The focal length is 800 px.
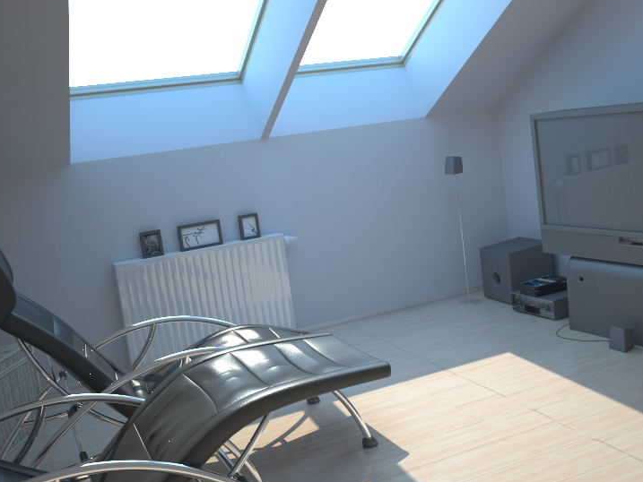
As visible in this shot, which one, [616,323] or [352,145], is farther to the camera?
[352,145]

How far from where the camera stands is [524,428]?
3.81m

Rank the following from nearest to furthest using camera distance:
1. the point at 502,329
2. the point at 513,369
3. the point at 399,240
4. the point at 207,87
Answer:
1. the point at 513,369
2. the point at 502,329
3. the point at 207,87
4. the point at 399,240

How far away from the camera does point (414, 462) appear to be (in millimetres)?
3626

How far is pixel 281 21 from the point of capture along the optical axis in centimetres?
500

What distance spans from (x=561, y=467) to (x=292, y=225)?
308 cm

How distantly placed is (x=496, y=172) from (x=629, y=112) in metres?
2.12

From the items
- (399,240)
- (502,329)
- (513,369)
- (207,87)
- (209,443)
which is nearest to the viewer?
(209,443)

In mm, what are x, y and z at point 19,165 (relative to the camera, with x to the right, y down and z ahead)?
(-1933, -488, 5189)

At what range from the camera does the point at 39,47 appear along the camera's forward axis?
4128 millimetres

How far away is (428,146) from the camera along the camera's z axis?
635 cm

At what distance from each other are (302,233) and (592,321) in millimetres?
2192

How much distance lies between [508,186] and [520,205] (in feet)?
0.71

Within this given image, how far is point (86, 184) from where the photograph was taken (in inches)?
213

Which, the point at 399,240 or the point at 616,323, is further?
the point at 399,240

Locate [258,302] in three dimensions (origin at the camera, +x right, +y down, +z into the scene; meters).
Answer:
(-0.45, 0.44, 5.81)

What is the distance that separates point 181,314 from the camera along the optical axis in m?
5.61

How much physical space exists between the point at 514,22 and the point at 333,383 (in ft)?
11.3

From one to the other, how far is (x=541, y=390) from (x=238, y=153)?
2.75m

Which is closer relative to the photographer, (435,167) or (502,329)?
(502,329)

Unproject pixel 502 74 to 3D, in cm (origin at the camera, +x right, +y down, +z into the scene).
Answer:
(139, -128, 600)

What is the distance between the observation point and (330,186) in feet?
19.9

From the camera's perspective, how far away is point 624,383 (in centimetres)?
419
